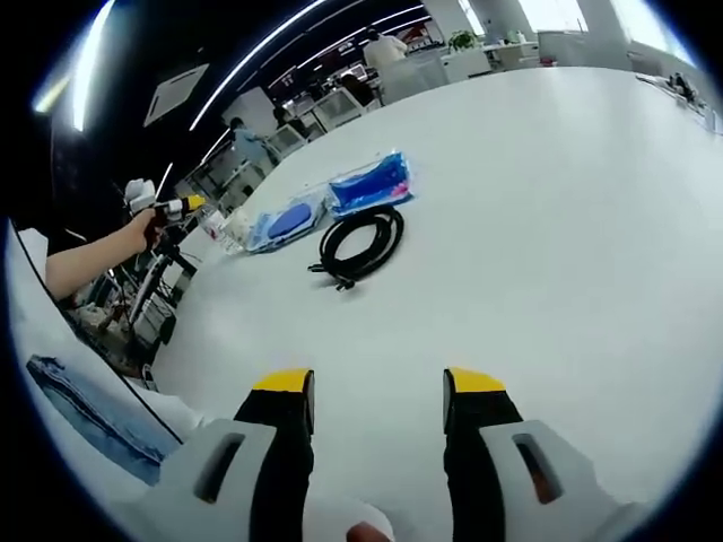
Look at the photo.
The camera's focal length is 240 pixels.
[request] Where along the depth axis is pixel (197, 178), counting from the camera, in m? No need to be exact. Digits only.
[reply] 4.06
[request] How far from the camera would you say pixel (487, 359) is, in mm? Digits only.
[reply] 136
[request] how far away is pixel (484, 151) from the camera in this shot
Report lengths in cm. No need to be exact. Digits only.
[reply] 29
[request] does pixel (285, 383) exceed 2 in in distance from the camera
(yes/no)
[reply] Yes.
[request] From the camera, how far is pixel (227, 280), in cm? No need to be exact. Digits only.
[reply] 45
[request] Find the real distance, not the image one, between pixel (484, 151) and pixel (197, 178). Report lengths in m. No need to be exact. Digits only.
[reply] 5.89
